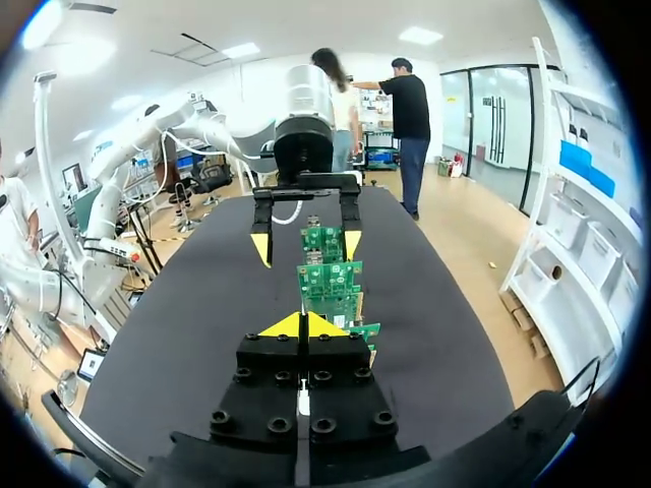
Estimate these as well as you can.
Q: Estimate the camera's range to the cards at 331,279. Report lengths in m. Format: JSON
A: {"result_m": 0.21}
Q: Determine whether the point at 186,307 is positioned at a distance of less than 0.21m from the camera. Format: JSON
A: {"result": false}
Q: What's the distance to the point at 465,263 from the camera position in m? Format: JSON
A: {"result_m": 1.38}
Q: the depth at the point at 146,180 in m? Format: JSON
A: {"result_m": 2.61}
